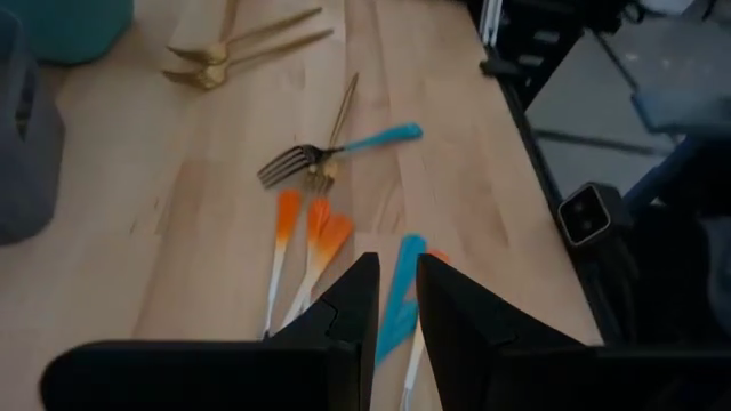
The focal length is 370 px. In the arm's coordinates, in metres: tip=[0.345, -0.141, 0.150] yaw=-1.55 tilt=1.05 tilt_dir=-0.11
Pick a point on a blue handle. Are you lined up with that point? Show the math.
Blue handle: at (400, 299)
Going straight down, the gripper lands at: (327, 394)
Error right in the picture ≈ 0.047 m
Error up in the picture ≈ 0.065 m
Picture right, in the arm's axes = (cos(yaw), sin(yaw)) = (cos(-1.55), sin(-1.55)) = (0.021, -1.000)
Picture up, in the arm's axes = (-sin(yaw), cos(yaw)) = (1.000, 0.021)
Move = error right · picture right + error up · picture up = 0.047 · (0.021, -1.000) + 0.065 · (1.000, 0.021) = (0.066, -0.046) m
Goal = tip + move = (0.345, -0.141) + (0.066, -0.046) = (0.411, -0.187) m
Distance to move = √(0.066² + (-0.046)²) = 0.080 m
Lined up (within 0.02 m)? 0.080 ≥ 0.02, so no
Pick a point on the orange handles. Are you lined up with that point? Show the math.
Orange handles: at (316, 218)
Going straight down, the gripper lands at: (327, 394)
Error right in the picture ≈ -0.019 m
Error up in the picture ≈ 0.124 m
Picture right, in the arm's axes = (cos(yaw), sin(yaw)) = (cos(-1.55), sin(-1.55)) = (0.021, -1.000)
Picture up, in the arm's axes = (-sin(yaw), cos(yaw)) = (1.000, 0.021)
Move = error right · picture right + error up · picture up = -0.019 · (0.021, -1.000) + 0.124 · (1.000, 0.021) = (0.124, 0.022) m
Goal = tip + move = (0.345, -0.141) + (0.124, 0.022) = (0.469, -0.119) m
Distance to move = √(0.124² + 0.022²) = 0.126 m
Lined up (within 0.02 m)? 0.126 ≥ 0.02, so no
